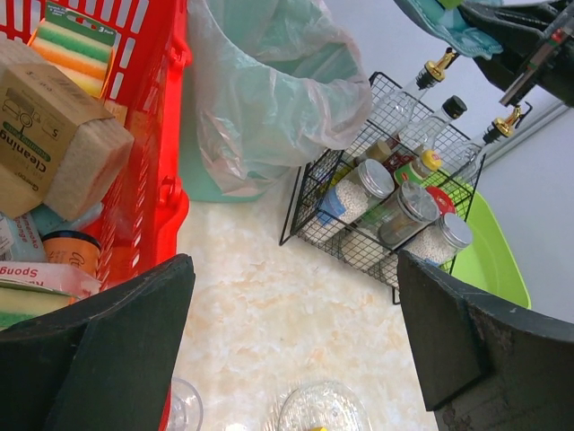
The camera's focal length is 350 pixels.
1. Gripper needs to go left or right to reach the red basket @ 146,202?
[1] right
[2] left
2
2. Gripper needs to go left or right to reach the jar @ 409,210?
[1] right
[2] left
1
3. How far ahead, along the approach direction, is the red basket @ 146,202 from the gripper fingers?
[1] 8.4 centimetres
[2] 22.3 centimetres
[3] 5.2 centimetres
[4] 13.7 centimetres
1
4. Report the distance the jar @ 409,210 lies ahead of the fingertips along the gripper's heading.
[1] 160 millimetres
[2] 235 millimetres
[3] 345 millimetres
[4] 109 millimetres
2
